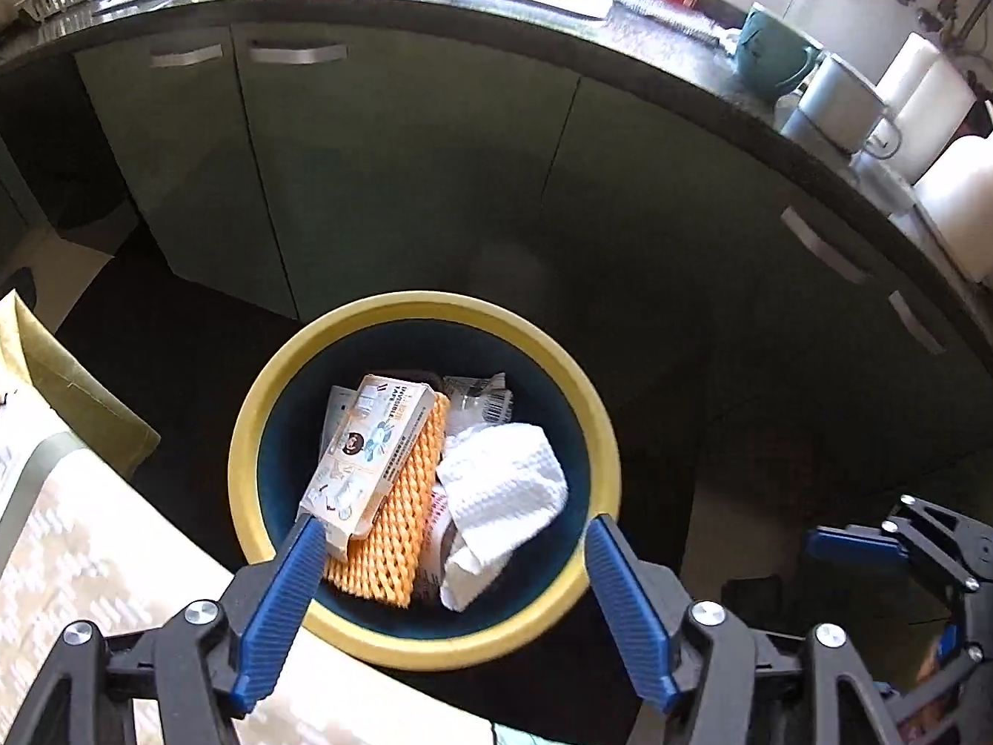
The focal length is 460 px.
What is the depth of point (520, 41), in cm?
29.9
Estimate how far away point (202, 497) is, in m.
0.822
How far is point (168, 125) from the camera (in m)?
0.507
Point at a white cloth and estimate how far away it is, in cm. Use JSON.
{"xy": [501, 477], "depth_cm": 24.9}
